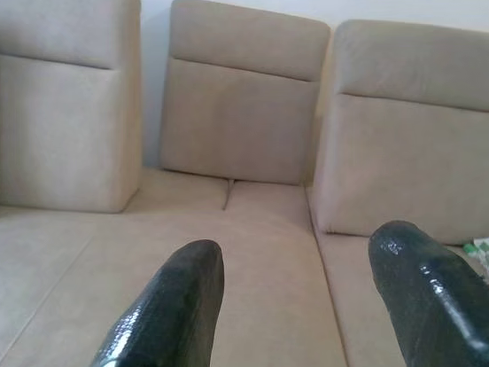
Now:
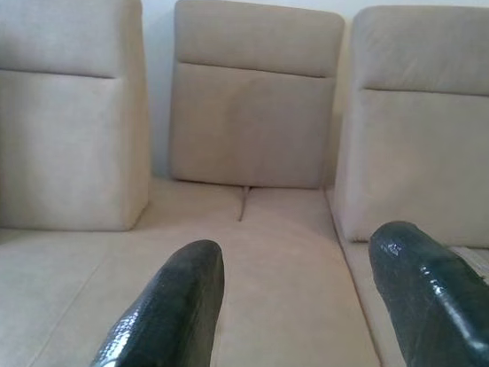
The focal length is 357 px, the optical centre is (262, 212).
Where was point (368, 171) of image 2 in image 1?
[343, 169]
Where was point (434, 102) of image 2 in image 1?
[404, 109]
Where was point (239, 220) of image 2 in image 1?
[223, 209]
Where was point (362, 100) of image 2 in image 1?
[340, 104]
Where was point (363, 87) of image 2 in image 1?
[341, 92]
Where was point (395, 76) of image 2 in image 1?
[371, 84]
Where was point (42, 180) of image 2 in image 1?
[39, 161]
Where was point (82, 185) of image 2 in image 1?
[77, 168]
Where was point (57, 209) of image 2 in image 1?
[51, 189]
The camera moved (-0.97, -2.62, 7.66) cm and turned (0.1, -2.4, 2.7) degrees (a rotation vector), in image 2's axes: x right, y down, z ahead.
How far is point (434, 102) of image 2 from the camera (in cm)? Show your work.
Match in image 1: (404, 109)
Lens distortion: small
With the camera's turn undone = (404, 109) rotated by (-0.1, 2.4, -2.7) degrees = (416, 101)
Parallax in x = 416 - 434 = -18 px
Pixels from centre = 416 - 262 = 154 px
Depth = (focal length × move right - pixels from centre × move ahead) / parallax = (357 × (-0.97) - 154 × 7.66) / (-18) = (-346.29 - 1179.64) / (-18) = -1525.93 / (-18) = 84.8 cm
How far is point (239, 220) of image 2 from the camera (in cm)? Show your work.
Match in image 1: (223, 209)
Lens distortion: small
With the camera's turn undone = (223, 209) rotated by (-0.1, 2.4, -2.7) degrees = (238, 211)
Parallax in y = 211 - 220 = -9 px, too small to triangulate
Estimated depth ≈ 98.7 cm
